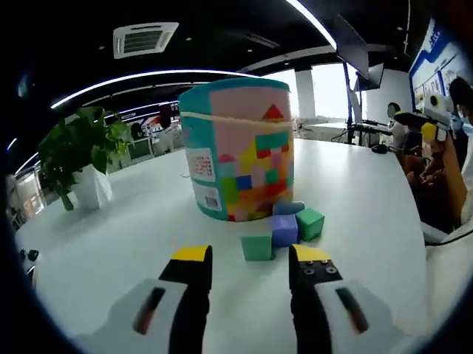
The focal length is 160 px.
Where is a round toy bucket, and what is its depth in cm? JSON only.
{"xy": [237, 125], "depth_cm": 17.9}
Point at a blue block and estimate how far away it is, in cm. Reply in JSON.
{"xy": [284, 228], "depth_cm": 16.6}
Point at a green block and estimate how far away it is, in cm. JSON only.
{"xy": [309, 219], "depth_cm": 17.4}
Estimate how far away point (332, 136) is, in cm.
196.0
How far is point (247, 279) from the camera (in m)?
0.14
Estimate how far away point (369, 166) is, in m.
0.39
